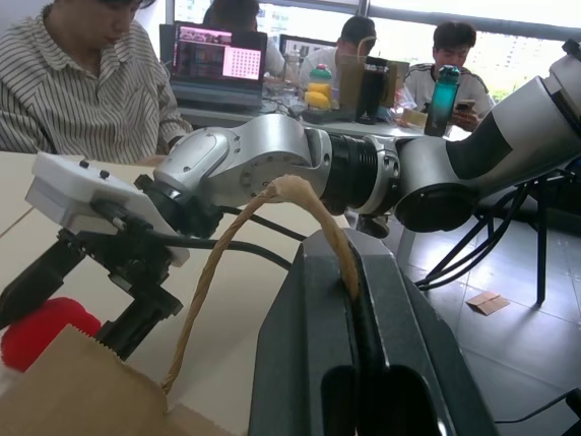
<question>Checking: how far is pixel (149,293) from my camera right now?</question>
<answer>26.0 cm from the camera.</answer>
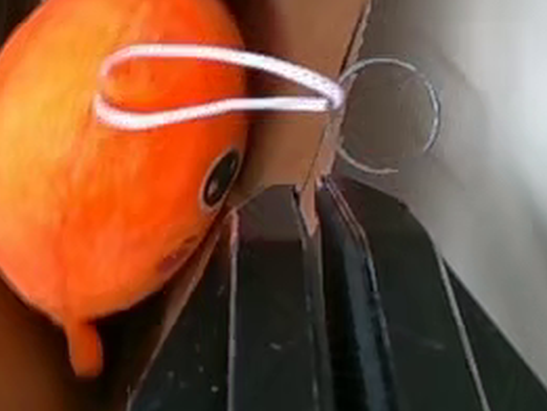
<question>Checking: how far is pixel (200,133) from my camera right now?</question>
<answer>14.1 cm from the camera.</answer>
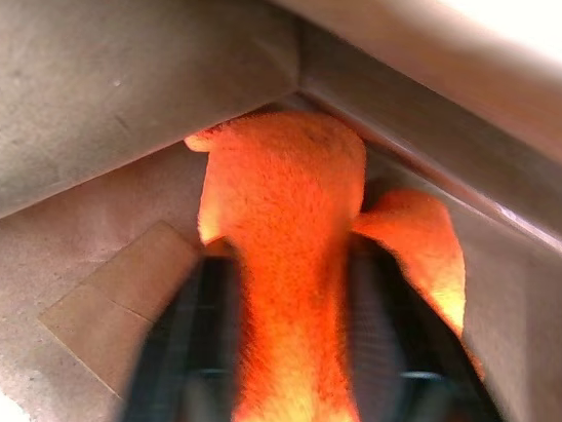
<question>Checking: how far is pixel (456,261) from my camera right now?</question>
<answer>12.1 cm from the camera.</answer>
